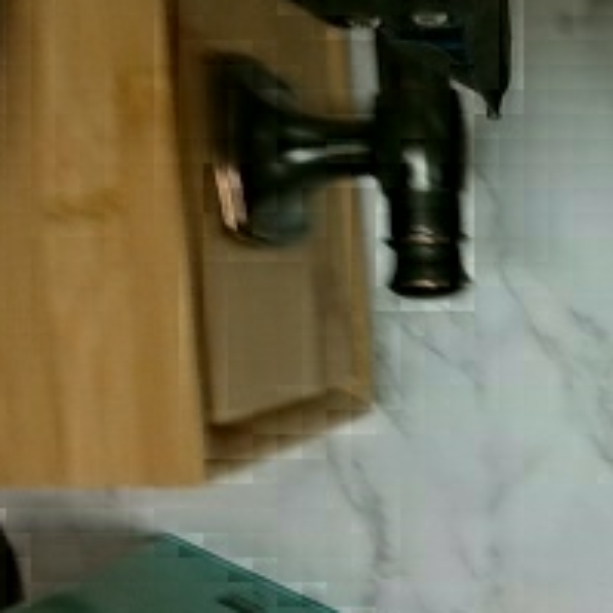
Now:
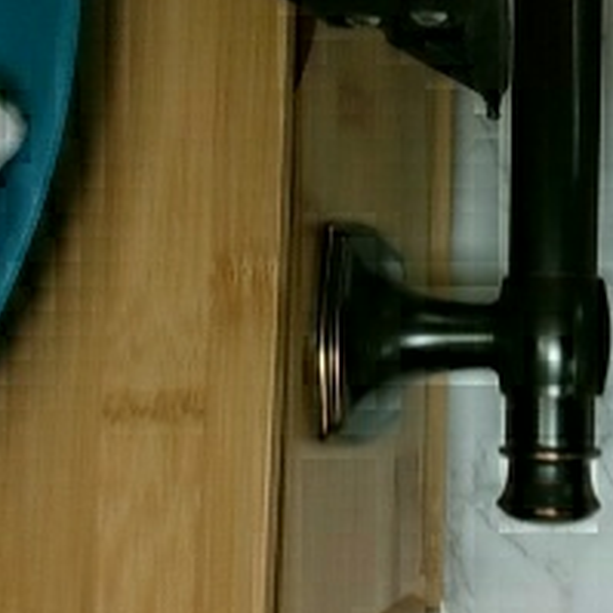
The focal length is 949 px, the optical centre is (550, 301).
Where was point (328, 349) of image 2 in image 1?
[225, 164]
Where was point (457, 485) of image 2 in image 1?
[376, 302]
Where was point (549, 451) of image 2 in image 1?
[422, 235]
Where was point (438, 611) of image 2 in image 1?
[370, 406]
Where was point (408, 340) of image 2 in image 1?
[295, 156]
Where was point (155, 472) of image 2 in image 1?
[88, 260]
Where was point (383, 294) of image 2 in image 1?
[262, 114]
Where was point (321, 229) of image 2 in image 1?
[208, 59]
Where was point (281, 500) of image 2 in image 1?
[194, 277]
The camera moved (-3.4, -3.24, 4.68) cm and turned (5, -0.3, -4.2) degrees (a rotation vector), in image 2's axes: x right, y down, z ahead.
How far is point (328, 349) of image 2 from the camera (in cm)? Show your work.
Match in image 1: (225, 164)
Lens distortion: small
Without the rotation = (225, 164) rotated by (-5, 0.3, 4.2) degrees = (241, 225)
Disparity in y = 225 - 349 = -124 px
Pixels from centre = 225 - 301 = -76 px
Depth = (focal length × move down - pixels from centre × move ahead) / disparity = (949 × (-3.24) - (-76) × 4.68) / (-124) = (-3074.76 - (-355.68)) / (-124) = -2719.08 / (-124) = 21.9 cm
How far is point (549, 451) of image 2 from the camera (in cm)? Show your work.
Match in image 1: (422, 235)
Lens distortion: small
Without the rotation = (422, 235) rotated by (-5, 0.3, 4.2) degrees = (430, 309)
Disparity in y = 309 - 451 = -142 px
Pixels from centre = 309 - 301 = 8 px
Depth = (focal length × move down - pixels from centre × move ahead) / disparity = (949 × (-3.24) - 8 × 4.68) / (-142) = (-3074.76 - 37.44) / (-142) = -3112.2 / (-142) = 21.9 cm
